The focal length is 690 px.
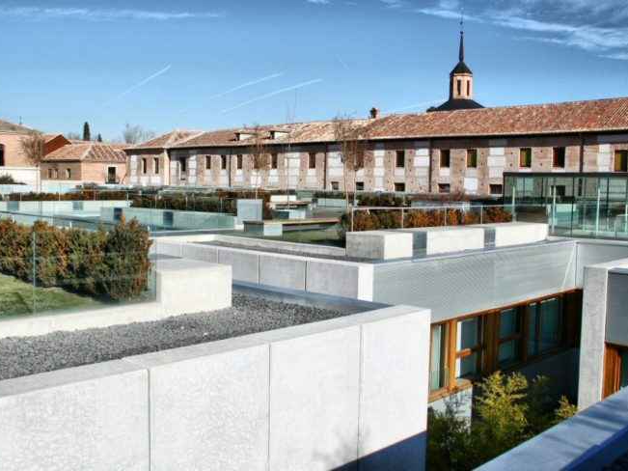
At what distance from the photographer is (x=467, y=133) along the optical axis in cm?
3793

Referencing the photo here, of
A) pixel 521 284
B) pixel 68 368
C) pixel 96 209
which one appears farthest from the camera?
pixel 96 209

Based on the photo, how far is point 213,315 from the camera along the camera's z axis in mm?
8468

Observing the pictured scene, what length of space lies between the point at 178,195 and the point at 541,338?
1489 centimetres

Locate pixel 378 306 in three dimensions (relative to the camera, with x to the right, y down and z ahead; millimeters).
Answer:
(786, 861, 8405)

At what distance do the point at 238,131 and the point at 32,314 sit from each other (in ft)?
140

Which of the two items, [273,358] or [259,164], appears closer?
[273,358]

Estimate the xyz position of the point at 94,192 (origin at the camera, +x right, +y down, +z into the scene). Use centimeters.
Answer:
(-951, -186, 3005)

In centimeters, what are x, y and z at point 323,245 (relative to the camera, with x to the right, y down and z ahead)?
(21, 22, 1511)

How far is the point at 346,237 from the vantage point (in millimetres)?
14118

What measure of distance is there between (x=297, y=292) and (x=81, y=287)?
2.83m

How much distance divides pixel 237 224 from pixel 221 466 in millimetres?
13890

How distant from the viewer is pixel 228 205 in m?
22.9

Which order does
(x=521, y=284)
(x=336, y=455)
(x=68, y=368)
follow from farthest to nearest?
1. (x=521, y=284)
2. (x=336, y=455)
3. (x=68, y=368)

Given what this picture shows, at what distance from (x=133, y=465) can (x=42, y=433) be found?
78 centimetres

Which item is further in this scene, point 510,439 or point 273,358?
point 510,439

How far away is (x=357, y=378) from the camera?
7105mm

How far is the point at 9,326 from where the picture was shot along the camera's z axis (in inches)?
284

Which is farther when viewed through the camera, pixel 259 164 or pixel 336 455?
pixel 259 164

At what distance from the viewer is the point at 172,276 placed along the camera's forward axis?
27.6ft

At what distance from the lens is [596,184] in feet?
68.9

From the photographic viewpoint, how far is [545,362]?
1695 cm

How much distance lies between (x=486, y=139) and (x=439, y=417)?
28.6 m
